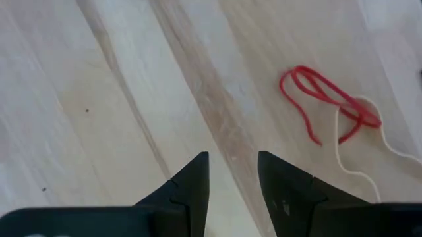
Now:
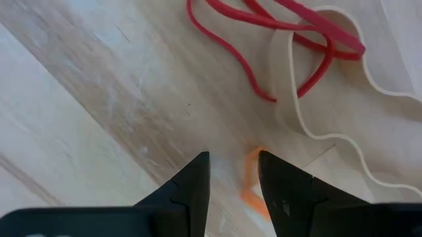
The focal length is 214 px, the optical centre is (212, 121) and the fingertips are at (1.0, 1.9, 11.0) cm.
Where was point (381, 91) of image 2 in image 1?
[393, 151]
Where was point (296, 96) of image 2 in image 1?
[337, 142]
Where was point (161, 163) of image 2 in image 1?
[241, 169]
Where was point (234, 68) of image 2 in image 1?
[299, 120]
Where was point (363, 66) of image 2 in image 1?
[381, 133]
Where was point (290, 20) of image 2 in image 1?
[337, 99]
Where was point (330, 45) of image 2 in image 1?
[360, 117]
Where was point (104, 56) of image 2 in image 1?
[227, 100]
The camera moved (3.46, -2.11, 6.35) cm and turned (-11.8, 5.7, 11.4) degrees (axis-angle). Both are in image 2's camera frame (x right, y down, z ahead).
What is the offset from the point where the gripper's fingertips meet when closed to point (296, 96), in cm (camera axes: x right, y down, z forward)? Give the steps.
Same point in image 1: (337, 142)
Lens distortion: small
Without the rotation = (337, 142) rotated by (11.8, -5.7, -11.4) degrees = (309, 76)
Disparity in y = 76 - 96 = -20 px
Pixels from centre = 76 - 121 = -45 px
Depth = (focal length · move down - pixels from centre · move ahead) / disparity = (214 · (-2.11) - (-45) · 6.35) / (-20) = (-451.54 - (-285.75)) / (-20) = -165.79 / (-20) = 8.3 cm
Right of the camera = (x - centre x) · depth / focal length = (296 - 212) · 8.3 / 214 = 3.3 cm
Down from the camera = (y - centre y) · depth / focal length = (96 - 121) · 8.3 / 214 = -1.0 cm
From the fingertips = (right, down, depth) - fingertips = (3.3, -1.0, 8.3) - (1.0, 1.9, 11.0) = (2.3, -2.9, -2.7) cm
Is that point where the fingertips would close? no
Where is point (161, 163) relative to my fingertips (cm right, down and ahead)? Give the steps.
Same point in image 1: (241, 169)
Lens distortion: small
Without the rotation = (241, 169) rotated by (11.8, -5.7, -11.4) degrees = (224, 120)
Disparity in x = 224 - 161 = 63 px
Pixels from centre = 224 - 212 = 12 px
Depth = (focal length · move right - pixels from centre · move ahead) / disparity = (214 · 3.46 - 12 · 6.35) / 63 = (740.44 - 76.2) / 63 = 664.24 / 63 = 10.5 cm
Right of the camera = (x - centre x) · depth / focal length = (161 - 212) · 10.5 / 214 = -2.5 cm
Down from the camera = (y - centre y) · depth / focal length = (163 - 121) · 10.5 / 214 = 2.1 cm
From the fingertips = (right, down, depth) - fingertips = (-2.5, 2.1, 10.5) - (1.0, 1.9, 11.0) = (-3.5, 0.2, -0.5) cm
Is that point where the fingertips would close? maybe
